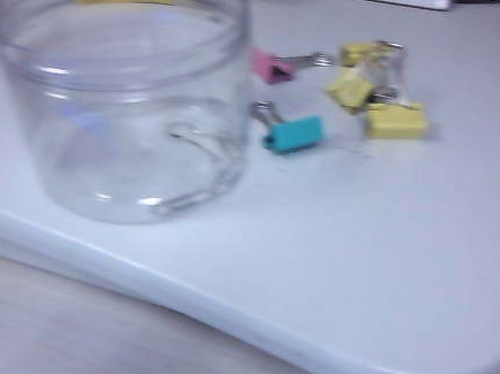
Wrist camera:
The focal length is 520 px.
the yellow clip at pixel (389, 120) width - 1.7 centimeters
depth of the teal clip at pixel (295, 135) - 24.2 centimeters
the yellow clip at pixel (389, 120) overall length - 2.8 centimeters
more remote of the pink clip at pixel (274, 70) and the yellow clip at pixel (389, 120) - the pink clip
